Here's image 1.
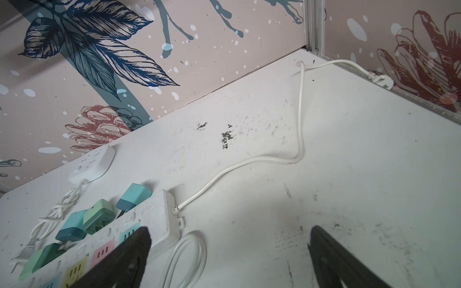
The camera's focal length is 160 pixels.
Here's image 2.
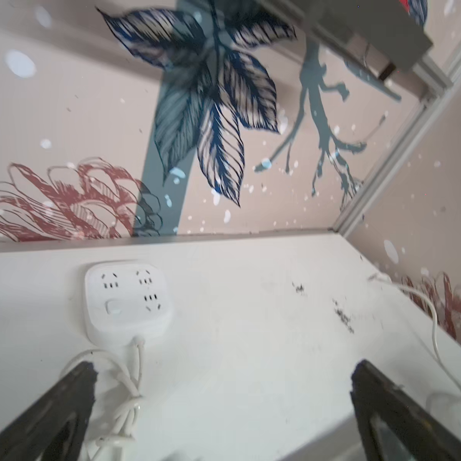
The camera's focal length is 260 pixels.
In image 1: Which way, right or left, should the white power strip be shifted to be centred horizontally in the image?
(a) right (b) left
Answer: (a)
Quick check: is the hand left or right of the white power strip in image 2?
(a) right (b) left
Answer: (a)
